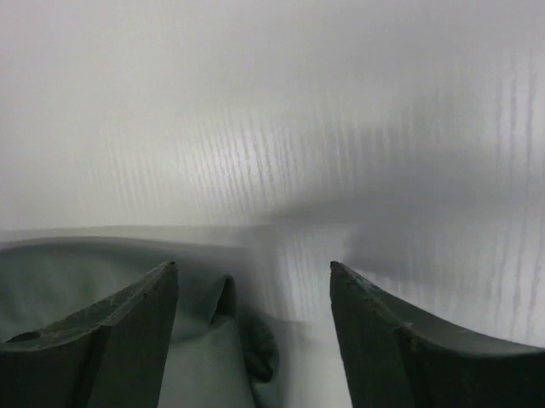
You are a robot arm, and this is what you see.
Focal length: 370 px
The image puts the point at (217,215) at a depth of 17.6 cm.
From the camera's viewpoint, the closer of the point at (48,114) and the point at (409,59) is the point at (409,59).
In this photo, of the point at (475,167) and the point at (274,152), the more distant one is the point at (274,152).
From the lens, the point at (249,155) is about 16.3 cm away.
